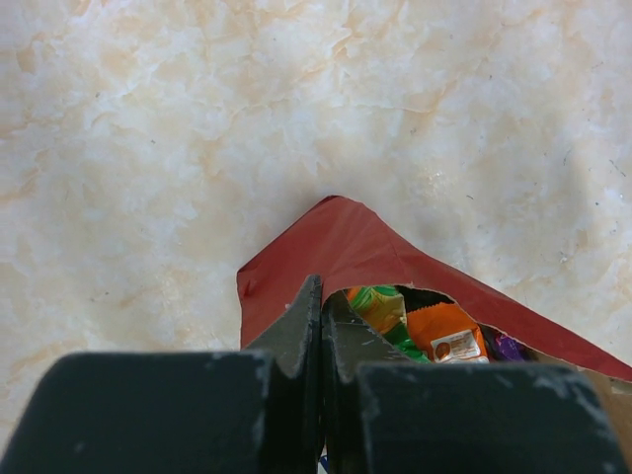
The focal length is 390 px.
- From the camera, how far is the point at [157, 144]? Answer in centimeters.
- roughly 33 centimeters
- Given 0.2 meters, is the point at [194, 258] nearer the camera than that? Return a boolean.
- false
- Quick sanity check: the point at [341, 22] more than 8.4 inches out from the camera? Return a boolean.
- true
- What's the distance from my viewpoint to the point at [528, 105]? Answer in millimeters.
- roughly 356 millimeters
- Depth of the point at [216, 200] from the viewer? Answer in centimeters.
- roughly 35 centimeters
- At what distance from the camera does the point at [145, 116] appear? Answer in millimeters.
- roughly 329 millimeters
